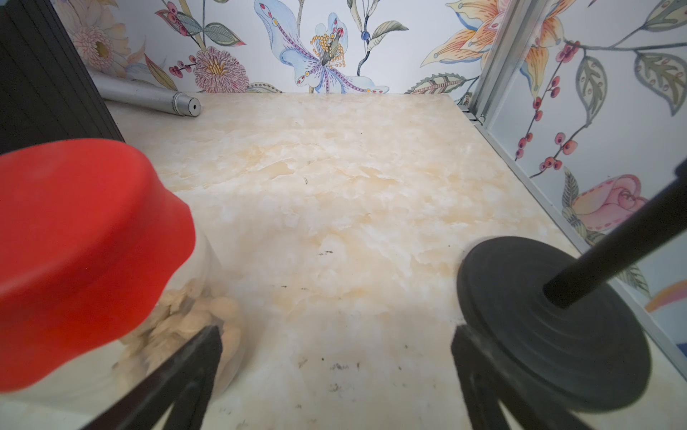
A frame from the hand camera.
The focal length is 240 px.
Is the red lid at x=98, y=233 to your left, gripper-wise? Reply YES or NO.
YES
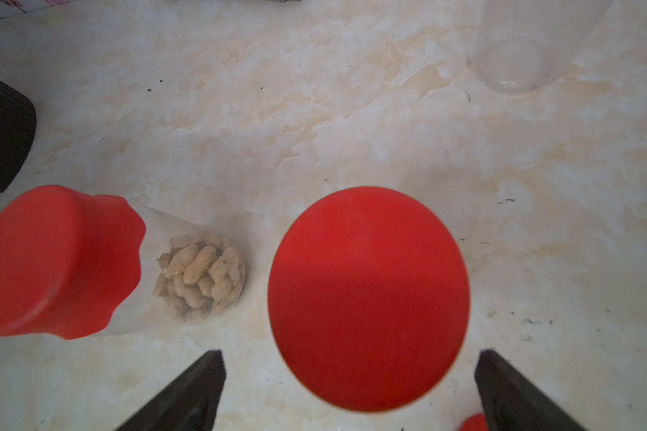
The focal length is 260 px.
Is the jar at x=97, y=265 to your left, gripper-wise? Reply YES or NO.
YES
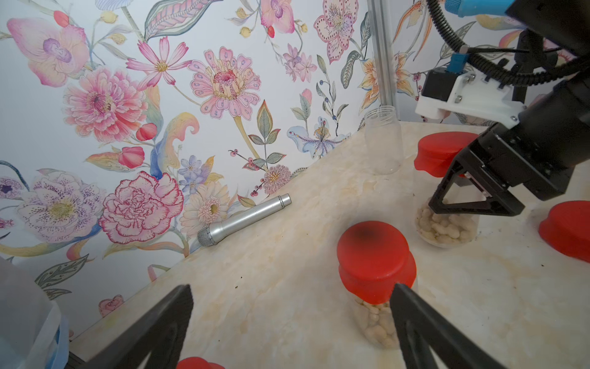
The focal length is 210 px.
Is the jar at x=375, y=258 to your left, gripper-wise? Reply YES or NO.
NO
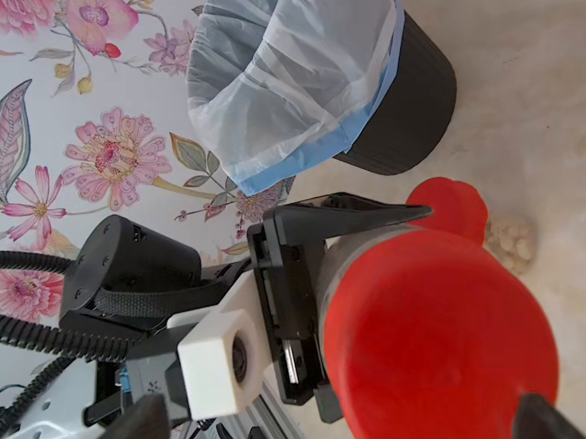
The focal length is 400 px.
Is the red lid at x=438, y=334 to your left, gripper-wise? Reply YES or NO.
NO
